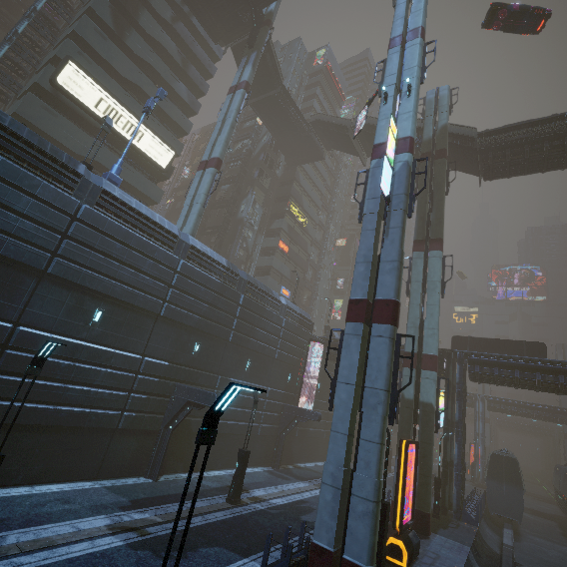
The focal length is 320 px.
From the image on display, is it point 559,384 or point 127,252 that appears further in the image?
point 559,384

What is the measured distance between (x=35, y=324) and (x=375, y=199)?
16405mm

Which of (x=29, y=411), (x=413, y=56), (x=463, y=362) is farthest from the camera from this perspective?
(x=463, y=362)

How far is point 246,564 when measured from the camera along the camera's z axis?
38.1ft

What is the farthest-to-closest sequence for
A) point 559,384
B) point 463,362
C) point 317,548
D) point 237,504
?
point 463,362 > point 559,384 > point 237,504 > point 317,548

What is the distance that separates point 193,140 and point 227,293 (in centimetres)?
4582

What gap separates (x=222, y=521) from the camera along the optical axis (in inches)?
576

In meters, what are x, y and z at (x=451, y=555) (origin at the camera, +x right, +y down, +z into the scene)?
(8.59, 13.80, 16.58)

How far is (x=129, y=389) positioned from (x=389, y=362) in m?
13.4

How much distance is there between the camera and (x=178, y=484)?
18.1 m

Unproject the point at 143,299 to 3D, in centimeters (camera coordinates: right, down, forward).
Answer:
(-764, 86, 1780)

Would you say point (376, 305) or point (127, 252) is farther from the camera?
point (127, 252)

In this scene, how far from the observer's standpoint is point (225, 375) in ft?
77.0

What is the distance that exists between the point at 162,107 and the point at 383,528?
3687 centimetres

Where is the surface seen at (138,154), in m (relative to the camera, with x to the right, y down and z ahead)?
(-13.48, -12.11, 29.74)

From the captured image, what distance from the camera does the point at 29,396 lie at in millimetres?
13784

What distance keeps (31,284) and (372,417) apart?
1497 centimetres

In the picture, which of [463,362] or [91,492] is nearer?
[91,492]

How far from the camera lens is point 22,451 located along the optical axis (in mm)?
13825

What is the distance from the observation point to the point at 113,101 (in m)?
27.0

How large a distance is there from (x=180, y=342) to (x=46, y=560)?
11281 millimetres

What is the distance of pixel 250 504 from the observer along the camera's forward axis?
17552mm

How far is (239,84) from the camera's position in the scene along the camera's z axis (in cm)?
2901
